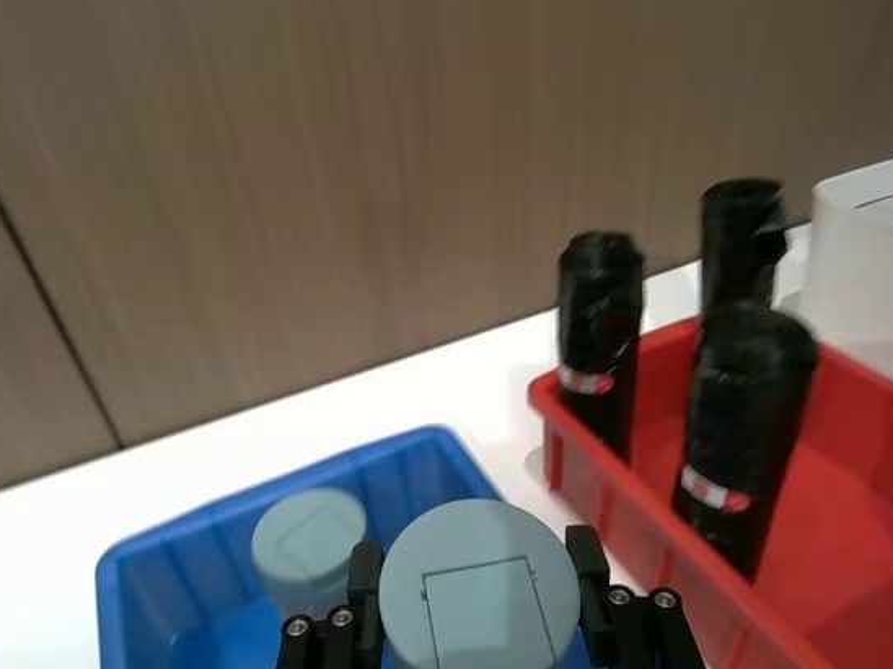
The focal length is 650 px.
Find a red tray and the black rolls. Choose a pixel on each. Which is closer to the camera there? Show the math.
Red tray: at (871, 505), depth ≈ 36.3 cm
Black rolls: at (737, 391), depth ≈ 22.9 cm
Comparison: 22.9 < 36.3
Closer: black rolls
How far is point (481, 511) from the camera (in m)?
0.17
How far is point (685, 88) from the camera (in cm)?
52.8
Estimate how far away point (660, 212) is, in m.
0.58
